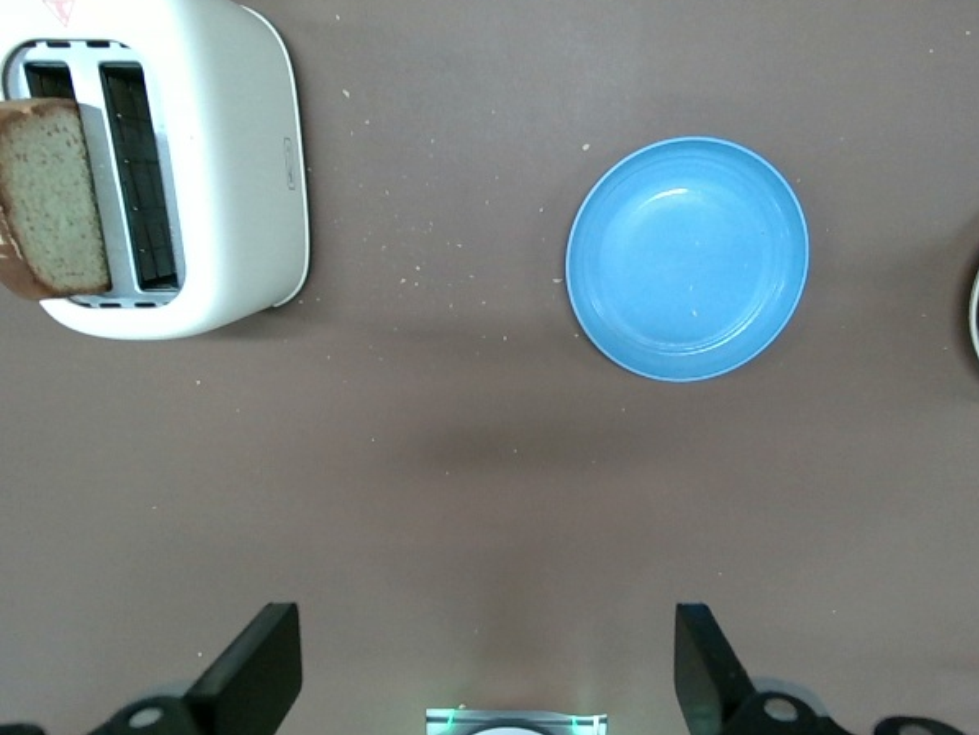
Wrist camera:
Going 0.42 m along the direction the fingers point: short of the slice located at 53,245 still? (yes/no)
No
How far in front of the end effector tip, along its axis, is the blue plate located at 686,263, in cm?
38.4
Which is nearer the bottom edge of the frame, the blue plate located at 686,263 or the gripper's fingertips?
The gripper's fingertips
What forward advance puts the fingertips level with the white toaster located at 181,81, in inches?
8.3
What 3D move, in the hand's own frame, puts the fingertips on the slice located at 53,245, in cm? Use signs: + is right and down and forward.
-25.3, -11.8, +19.3
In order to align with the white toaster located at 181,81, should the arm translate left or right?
left
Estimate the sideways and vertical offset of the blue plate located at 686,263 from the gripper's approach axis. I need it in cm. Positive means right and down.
+14.1, -12.4
